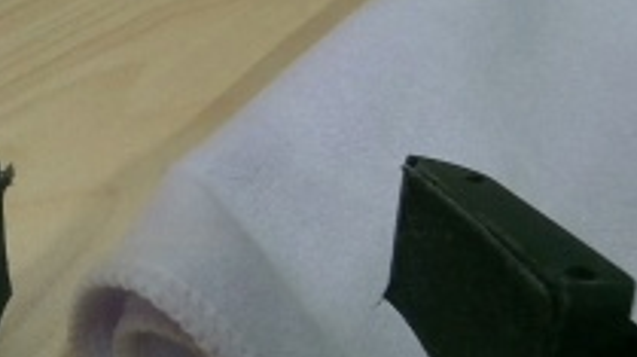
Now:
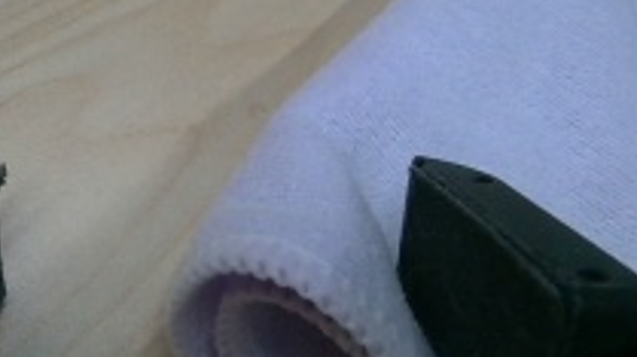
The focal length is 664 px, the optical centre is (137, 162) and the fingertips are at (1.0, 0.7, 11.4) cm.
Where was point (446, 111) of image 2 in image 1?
[317, 163]
